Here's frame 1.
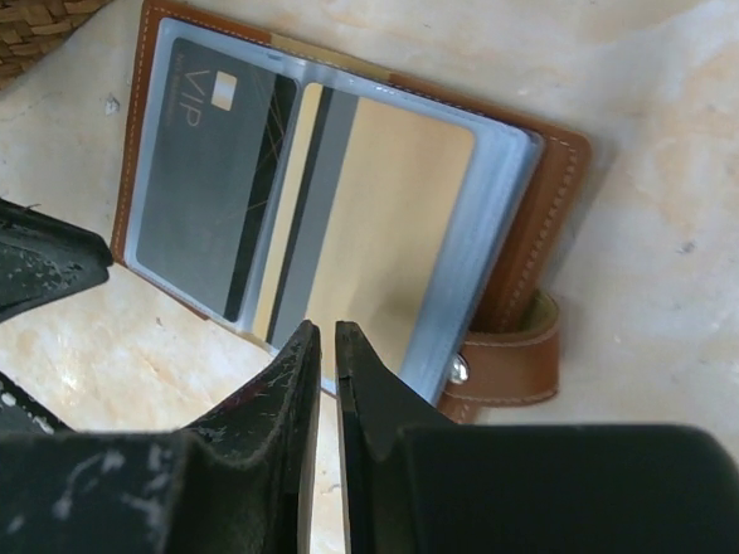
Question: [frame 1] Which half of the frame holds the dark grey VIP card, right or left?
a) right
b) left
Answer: b

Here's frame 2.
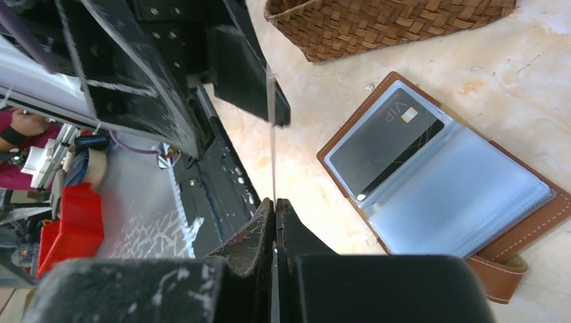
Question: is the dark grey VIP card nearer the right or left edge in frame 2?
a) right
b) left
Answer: a

